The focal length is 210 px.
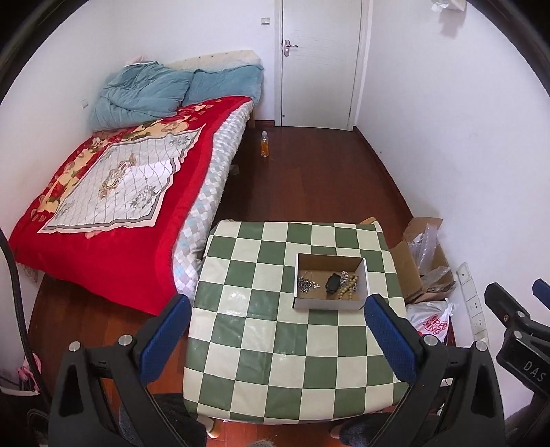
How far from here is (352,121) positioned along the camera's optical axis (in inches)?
83.22

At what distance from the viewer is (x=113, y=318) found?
0.81 metres

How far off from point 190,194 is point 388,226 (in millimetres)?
1190

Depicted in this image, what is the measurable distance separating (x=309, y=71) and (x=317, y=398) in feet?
7.97

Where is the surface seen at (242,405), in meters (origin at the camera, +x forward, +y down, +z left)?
(0.339, 0.372, 0.073)

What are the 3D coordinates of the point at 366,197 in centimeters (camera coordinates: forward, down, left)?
(143.8, -26.4, -66.0)

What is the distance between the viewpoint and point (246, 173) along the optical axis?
62.58 inches

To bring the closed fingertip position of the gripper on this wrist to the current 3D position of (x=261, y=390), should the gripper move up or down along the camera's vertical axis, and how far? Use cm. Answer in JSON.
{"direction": "down", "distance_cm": 30.6}

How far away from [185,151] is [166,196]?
32.9 centimetres

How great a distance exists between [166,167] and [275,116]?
176.1cm

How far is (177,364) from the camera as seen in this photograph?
2.420ft

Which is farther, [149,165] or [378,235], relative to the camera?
[149,165]

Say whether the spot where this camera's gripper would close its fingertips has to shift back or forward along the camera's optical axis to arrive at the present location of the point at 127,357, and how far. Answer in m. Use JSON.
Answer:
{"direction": "back", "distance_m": 0.076}

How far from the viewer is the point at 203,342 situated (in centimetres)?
43.2

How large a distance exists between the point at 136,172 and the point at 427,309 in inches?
58.50

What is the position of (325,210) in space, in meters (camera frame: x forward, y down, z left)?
(1.340, -0.151, -0.315)

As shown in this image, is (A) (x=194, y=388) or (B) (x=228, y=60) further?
(B) (x=228, y=60)

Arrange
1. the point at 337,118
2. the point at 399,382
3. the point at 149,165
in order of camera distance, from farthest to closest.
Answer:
the point at 337,118 → the point at 149,165 → the point at 399,382

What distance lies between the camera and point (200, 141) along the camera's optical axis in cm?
94.3

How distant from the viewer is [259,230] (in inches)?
25.65

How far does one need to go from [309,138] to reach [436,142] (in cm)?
135.9

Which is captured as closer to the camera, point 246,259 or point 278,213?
point 246,259

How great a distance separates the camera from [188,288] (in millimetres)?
563

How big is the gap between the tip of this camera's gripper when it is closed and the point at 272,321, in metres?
0.39

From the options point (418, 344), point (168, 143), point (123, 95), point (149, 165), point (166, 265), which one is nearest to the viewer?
point (418, 344)

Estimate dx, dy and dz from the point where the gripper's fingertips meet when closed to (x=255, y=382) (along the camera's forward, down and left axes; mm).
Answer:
(247, 292, 45)

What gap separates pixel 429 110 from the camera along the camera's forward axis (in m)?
0.86
